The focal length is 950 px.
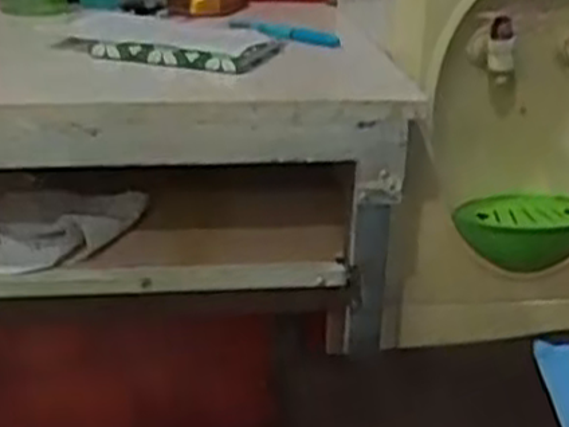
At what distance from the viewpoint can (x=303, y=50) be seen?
3.102 feet

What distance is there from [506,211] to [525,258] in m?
0.059

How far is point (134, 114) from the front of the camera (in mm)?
753

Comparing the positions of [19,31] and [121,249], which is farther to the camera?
[19,31]

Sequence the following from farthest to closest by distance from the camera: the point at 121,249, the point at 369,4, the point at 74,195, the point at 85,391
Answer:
the point at 85,391 > the point at 369,4 > the point at 74,195 > the point at 121,249

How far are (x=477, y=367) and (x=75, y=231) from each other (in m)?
0.374

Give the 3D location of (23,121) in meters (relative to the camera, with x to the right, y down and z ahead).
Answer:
(-0.203, -0.072, 0.746)

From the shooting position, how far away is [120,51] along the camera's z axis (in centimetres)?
87.8

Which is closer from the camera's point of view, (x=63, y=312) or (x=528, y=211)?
(x=63, y=312)

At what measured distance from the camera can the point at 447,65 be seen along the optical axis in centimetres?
97.5

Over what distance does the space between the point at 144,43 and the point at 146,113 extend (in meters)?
0.151

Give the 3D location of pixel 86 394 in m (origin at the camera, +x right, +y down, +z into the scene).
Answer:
(-0.281, 0.256, 1.374)

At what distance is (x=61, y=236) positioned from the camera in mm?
850

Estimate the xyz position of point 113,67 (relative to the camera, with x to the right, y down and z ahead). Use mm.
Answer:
(-158, -134, 880)

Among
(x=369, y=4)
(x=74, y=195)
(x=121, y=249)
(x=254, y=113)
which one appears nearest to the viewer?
(x=254, y=113)

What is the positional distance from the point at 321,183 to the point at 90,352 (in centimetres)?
51.1

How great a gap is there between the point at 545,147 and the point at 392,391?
16.43 inches

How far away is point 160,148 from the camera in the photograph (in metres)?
0.773

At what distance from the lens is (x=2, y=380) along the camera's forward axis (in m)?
1.337

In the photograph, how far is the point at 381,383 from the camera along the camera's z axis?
2.736ft

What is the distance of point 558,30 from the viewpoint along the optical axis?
102.0 cm

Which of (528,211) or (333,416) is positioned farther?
(528,211)

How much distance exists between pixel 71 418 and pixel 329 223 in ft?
2.140
